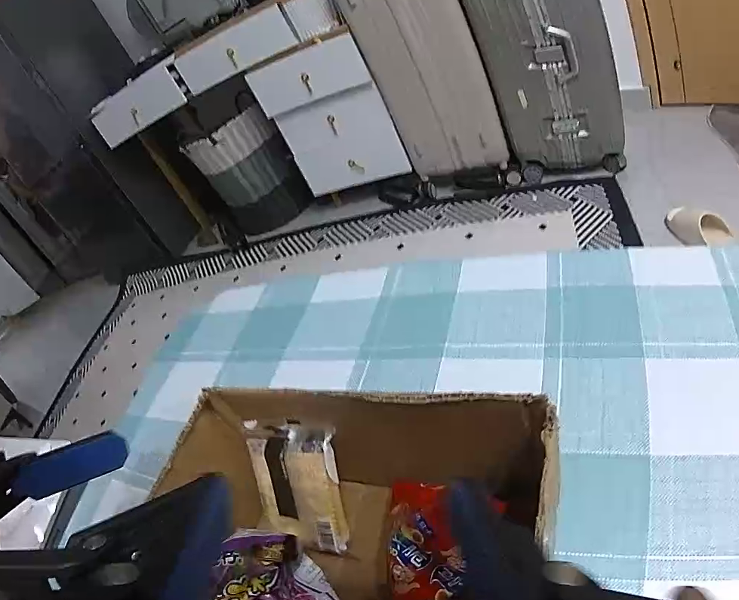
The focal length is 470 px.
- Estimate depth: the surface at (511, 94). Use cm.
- 130 cm.
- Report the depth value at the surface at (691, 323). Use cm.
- 31 cm.
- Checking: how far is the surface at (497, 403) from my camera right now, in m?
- 0.20 m.
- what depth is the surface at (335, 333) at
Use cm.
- 44 cm.
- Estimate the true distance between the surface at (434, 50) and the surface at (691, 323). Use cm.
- 123 cm.
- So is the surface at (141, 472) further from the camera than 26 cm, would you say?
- Yes.
